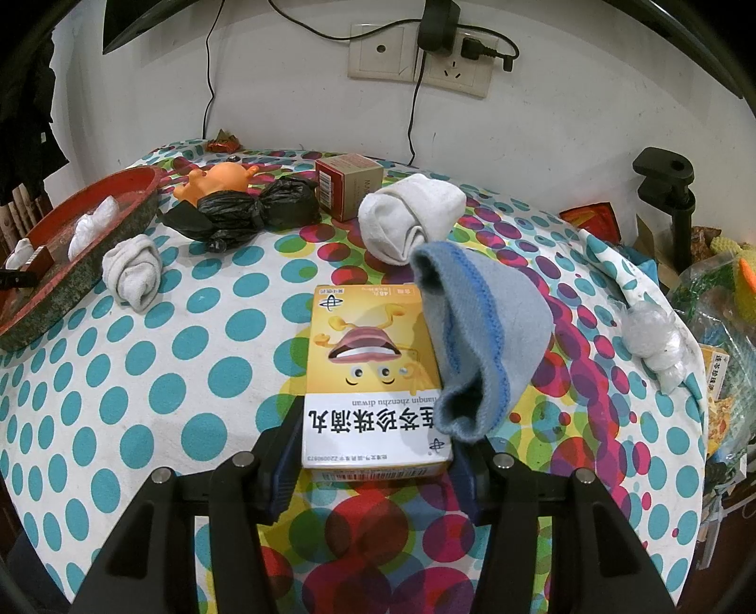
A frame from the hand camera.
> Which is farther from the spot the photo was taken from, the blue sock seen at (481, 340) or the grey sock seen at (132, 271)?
The grey sock
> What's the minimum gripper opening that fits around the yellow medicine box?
About 1.9in
